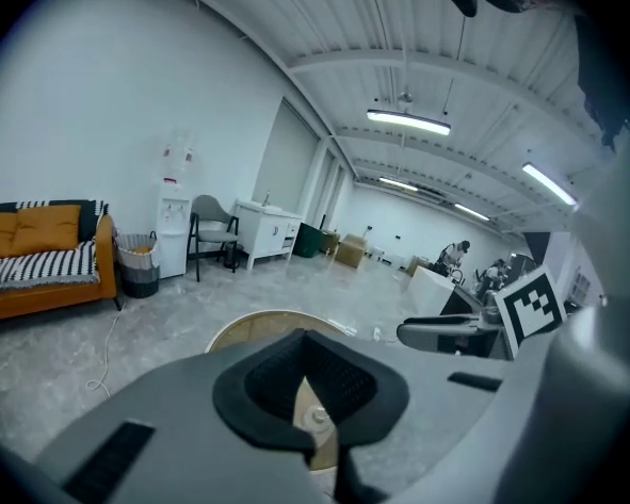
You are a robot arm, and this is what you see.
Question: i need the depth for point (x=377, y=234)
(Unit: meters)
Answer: Around 5.41 metres.

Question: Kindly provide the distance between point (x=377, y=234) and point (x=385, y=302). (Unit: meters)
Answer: Around 3.55 metres.

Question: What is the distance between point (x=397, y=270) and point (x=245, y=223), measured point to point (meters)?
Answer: Around 5.15 metres.

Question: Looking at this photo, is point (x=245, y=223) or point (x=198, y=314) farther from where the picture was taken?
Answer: Point (x=245, y=223).

